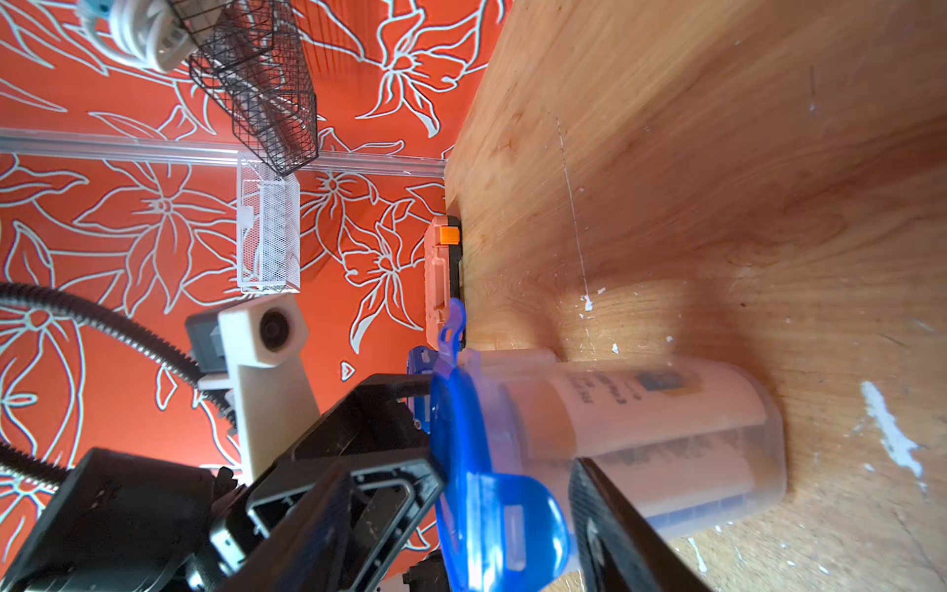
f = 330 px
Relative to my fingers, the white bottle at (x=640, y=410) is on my right.
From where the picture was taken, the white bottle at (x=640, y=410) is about 13.4 centimetres away.
